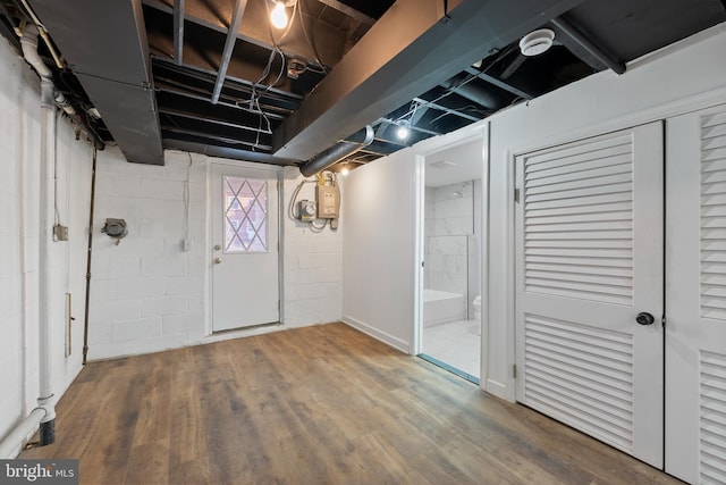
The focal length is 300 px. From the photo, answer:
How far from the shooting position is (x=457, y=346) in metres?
3.32

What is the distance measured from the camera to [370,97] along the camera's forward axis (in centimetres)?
167

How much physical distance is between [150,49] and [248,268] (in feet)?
8.36

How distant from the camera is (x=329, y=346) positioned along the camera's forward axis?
3297mm

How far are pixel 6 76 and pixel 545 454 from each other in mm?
3446

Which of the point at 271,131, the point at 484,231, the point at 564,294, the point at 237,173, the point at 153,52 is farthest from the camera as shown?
the point at 237,173

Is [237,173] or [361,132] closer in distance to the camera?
[361,132]

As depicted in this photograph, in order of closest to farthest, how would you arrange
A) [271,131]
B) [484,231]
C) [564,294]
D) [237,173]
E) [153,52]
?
1. [153,52]
2. [564,294]
3. [484,231]
4. [271,131]
5. [237,173]

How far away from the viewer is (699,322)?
1419 millimetres

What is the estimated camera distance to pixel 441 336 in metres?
3.69

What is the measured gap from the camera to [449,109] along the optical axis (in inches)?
93.0

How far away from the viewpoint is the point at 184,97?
2.42 metres

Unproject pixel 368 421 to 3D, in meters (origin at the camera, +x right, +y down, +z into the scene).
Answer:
(0.03, 1.17, 1.95)

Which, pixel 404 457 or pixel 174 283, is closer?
pixel 404 457

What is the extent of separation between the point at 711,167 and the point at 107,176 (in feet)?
14.6

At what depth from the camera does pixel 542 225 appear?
6.54ft

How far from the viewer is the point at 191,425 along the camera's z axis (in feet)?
6.32

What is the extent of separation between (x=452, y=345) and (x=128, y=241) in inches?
142

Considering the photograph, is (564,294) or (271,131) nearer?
(564,294)

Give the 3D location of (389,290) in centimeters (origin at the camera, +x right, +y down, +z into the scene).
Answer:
(30, 54, 337)

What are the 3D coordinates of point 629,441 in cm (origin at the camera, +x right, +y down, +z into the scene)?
(144, 108, 162)

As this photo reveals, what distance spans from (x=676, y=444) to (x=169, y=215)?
426 cm

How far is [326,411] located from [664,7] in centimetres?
278
